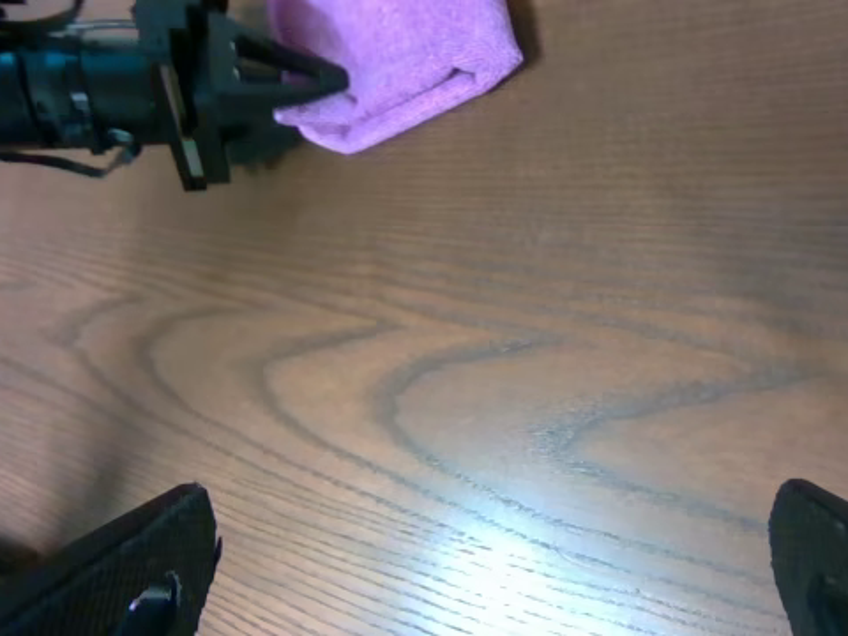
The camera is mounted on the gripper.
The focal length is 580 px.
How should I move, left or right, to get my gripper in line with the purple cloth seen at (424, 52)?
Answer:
left
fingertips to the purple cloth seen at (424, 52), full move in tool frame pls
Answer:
33 millimeters left; 73 millimeters up; 259 millimeters forward
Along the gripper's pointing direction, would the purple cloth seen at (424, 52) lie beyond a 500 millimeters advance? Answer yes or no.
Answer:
no
